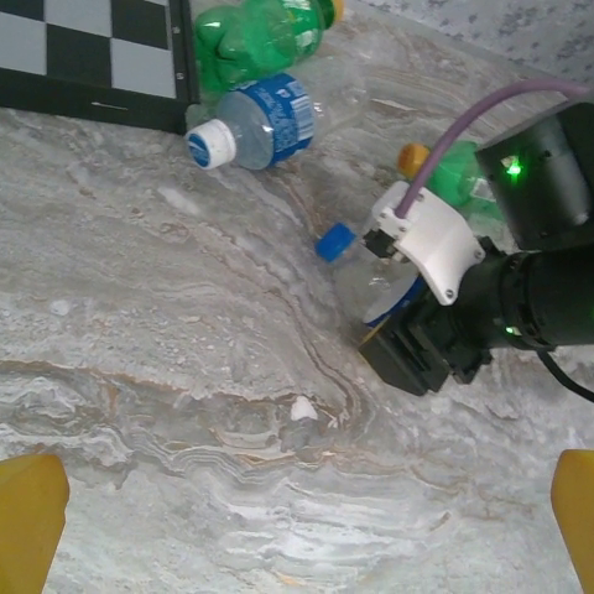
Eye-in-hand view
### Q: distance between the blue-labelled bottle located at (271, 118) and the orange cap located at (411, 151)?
15.0 cm.

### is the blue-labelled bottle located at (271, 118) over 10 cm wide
No.

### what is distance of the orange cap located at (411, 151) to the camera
43.4 cm.

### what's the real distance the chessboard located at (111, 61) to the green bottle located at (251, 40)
10.7 cm.

